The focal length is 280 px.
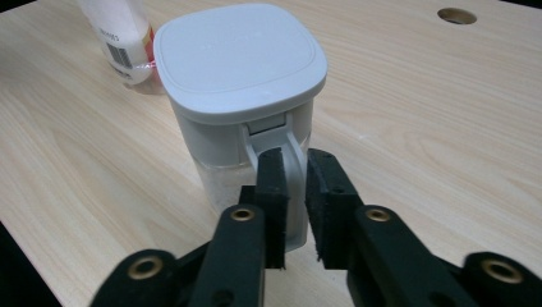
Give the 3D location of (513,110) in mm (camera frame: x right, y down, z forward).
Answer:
(232, -41, 264)

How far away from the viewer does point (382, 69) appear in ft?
1.010

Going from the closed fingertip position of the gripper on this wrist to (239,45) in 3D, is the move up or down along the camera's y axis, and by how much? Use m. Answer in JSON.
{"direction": "up", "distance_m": 0.057}

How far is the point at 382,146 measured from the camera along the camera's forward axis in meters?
0.239

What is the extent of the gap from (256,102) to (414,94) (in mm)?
235

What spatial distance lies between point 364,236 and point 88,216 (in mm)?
211

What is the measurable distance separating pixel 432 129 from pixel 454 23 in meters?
0.221

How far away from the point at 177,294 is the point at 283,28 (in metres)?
0.124

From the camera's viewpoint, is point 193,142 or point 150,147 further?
point 150,147

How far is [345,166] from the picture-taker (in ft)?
0.743

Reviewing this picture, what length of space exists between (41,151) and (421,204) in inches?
12.54

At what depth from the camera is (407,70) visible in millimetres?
305

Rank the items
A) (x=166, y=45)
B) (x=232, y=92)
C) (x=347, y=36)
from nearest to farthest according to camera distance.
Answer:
(x=232, y=92), (x=166, y=45), (x=347, y=36)

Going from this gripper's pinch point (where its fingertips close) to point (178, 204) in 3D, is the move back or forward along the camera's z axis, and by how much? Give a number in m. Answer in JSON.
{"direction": "forward", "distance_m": 0.096}

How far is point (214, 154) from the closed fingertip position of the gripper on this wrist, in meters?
0.033

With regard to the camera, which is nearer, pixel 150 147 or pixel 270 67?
pixel 270 67

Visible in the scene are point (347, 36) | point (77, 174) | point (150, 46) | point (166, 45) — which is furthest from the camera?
point (347, 36)

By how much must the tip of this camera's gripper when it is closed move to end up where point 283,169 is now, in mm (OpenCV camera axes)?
(-5, -1, -22)

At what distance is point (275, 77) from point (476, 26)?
390 millimetres

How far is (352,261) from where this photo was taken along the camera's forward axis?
74 millimetres

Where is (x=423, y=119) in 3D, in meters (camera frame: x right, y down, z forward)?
(0.143, -0.031, 0.258)

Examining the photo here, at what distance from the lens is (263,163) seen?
0.093 m

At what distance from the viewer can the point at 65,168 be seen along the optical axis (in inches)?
9.11

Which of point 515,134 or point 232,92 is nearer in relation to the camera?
point 232,92

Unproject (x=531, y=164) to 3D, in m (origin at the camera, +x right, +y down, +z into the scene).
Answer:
(0.212, 0.009, 0.224)

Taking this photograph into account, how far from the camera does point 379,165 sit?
227 millimetres

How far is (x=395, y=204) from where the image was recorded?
205 mm
